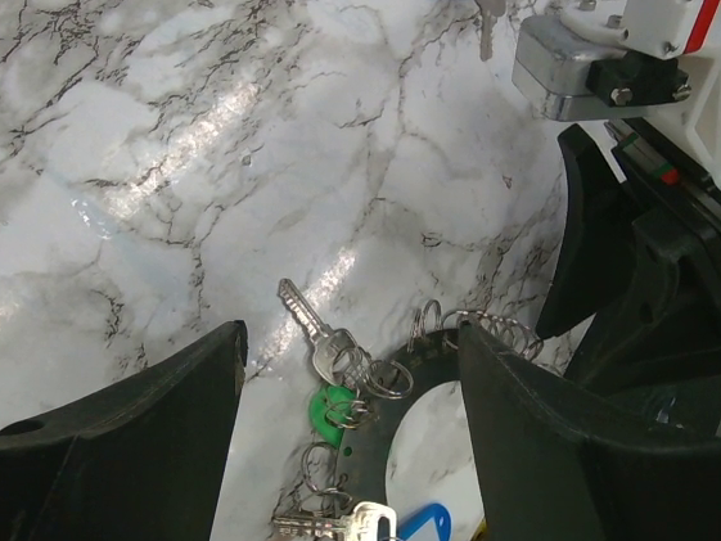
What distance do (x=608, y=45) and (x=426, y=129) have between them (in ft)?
0.41

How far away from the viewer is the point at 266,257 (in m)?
0.22

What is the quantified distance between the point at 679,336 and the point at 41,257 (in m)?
0.25

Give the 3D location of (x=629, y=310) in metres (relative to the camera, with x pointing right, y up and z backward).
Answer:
(0.111, -0.017, -0.205)

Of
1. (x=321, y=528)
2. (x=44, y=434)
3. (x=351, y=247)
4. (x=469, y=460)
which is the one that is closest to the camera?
(x=44, y=434)

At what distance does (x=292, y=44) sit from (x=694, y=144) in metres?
0.17

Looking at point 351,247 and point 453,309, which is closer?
point 351,247

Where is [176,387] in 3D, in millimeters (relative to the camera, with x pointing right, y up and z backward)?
(-35, -23, -98)

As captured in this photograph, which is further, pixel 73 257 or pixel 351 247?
pixel 351 247

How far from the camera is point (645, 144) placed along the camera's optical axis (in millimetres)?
189

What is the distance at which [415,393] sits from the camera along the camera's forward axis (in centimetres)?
24.5

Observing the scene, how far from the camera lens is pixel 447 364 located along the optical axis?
0.841 feet

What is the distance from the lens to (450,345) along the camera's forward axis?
258 mm

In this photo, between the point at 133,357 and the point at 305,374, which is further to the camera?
the point at 305,374

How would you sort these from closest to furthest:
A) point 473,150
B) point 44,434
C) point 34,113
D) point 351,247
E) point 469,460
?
point 44,434
point 34,113
point 351,247
point 469,460
point 473,150

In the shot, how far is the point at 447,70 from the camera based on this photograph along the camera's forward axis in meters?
0.28

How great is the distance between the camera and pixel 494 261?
28.4 cm

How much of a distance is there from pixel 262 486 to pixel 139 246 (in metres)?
0.11

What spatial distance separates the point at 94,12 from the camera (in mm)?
195

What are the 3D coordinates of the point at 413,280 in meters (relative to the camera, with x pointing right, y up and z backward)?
(0.027, -0.005, -0.256)

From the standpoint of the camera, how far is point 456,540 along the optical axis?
255mm

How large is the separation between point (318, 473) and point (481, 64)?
0.24 meters

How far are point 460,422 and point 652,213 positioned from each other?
0.14 m
